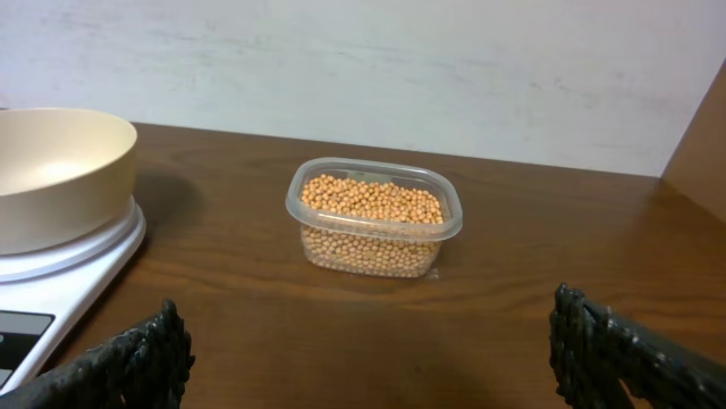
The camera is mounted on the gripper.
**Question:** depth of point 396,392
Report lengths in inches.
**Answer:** 10 inches

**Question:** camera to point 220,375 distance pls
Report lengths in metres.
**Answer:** 0.25 metres

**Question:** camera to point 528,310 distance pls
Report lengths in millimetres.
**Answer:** 331 millimetres

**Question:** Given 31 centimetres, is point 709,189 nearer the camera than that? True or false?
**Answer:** False

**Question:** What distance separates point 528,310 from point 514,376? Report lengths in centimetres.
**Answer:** 8 centimetres

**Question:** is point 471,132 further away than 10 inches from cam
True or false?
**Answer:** True

